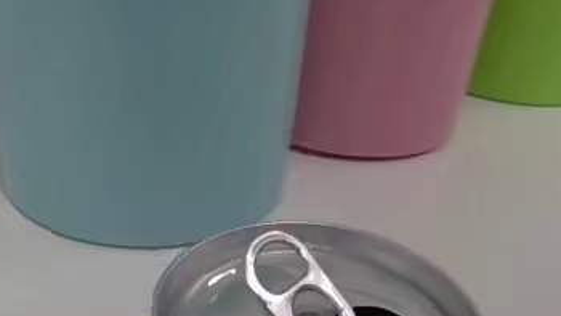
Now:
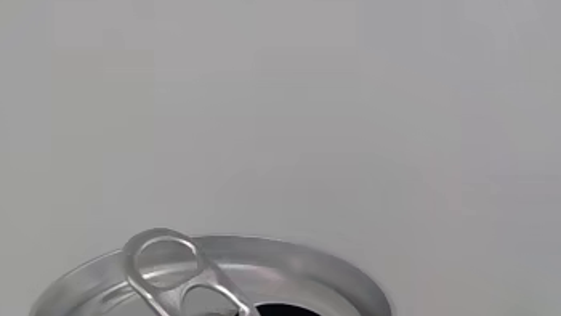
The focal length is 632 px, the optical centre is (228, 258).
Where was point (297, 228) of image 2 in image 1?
out of view
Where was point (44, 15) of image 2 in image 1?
out of view
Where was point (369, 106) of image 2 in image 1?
out of view
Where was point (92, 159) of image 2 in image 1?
out of view
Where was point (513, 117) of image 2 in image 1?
out of view
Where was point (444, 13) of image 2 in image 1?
out of view
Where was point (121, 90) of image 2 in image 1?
out of view
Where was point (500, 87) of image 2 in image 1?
out of view
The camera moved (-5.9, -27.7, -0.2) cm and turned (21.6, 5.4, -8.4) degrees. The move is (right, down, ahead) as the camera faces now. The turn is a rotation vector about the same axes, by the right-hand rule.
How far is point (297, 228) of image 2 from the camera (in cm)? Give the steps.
Match in image 1: out of view, so can't triangulate
Depth by eye ≈ 36.1 cm
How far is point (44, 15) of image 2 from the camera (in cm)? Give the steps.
Match in image 1: out of view, so can't triangulate
Depth by eye ≈ 25.2 cm
